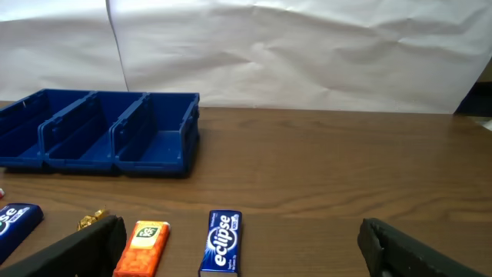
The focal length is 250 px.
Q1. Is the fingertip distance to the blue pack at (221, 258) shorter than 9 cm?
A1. No

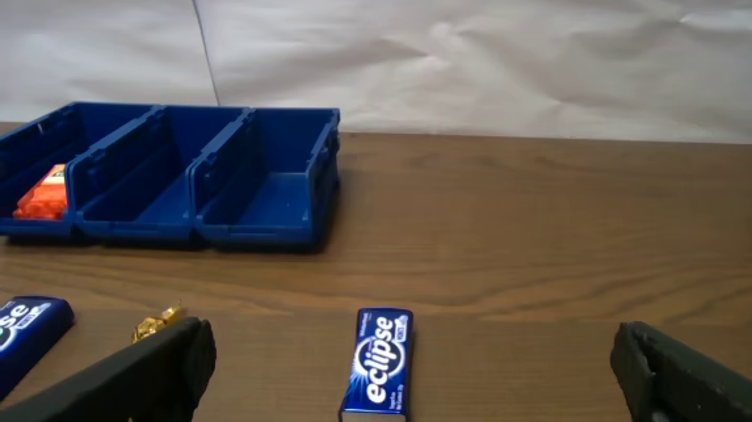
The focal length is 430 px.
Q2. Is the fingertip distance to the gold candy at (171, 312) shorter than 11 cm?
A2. No

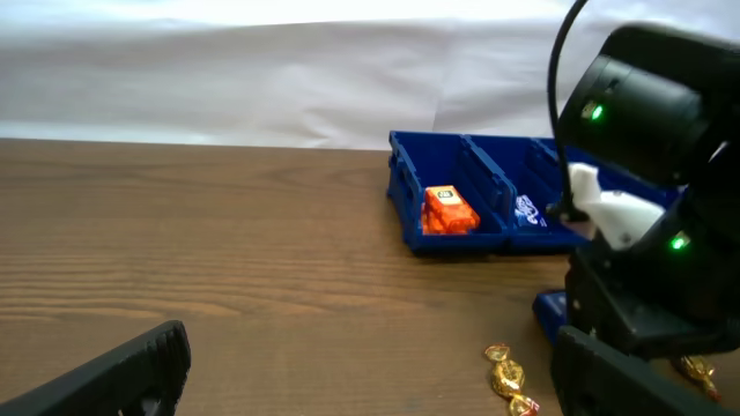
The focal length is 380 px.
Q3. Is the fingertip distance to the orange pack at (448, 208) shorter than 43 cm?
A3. Yes

